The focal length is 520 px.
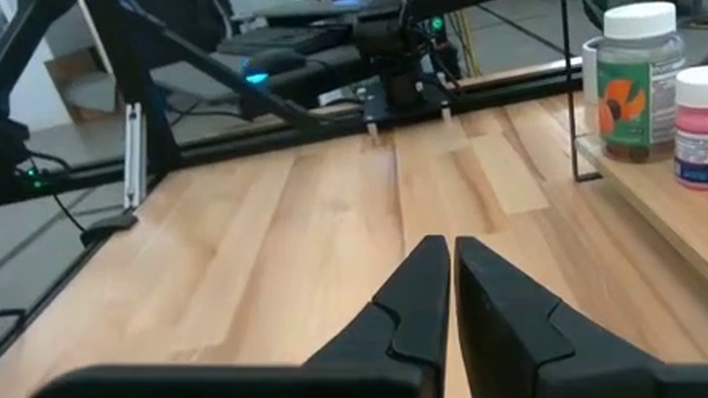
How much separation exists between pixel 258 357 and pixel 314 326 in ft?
0.137

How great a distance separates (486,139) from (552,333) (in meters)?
0.582

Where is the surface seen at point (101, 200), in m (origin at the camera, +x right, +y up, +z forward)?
(-0.372, -0.001, 0.809)

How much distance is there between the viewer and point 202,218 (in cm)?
60.4

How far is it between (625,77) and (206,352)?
365 mm

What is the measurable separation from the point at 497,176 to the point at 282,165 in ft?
0.995

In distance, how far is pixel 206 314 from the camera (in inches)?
16.78

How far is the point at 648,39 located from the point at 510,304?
361mm

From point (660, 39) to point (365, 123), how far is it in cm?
44.7

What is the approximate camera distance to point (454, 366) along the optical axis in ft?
1.019

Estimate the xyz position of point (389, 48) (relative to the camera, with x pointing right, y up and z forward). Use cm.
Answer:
(5.0, 20.7, 70.1)

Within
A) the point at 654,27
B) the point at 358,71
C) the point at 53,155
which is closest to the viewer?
the point at 654,27

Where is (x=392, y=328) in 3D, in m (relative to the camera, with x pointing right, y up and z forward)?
(0.005, -0.017, 0.067)

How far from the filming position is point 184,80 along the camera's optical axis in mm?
758

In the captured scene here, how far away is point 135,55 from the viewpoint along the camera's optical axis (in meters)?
0.712

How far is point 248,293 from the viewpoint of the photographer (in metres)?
0.440

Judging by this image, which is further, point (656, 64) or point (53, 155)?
point (53, 155)

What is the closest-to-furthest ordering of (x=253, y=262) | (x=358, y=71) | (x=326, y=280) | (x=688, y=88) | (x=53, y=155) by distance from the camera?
(x=688, y=88) < (x=326, y=280) < (x=253, y=262) < (x=53, y=155) < (x=358, y=71)

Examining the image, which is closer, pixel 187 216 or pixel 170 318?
pixel 170 318

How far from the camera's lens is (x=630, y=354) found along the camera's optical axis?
5.9cm

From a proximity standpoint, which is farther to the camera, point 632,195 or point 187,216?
point 187,216

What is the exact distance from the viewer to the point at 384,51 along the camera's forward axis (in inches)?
27.94

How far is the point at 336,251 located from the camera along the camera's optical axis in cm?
46.5
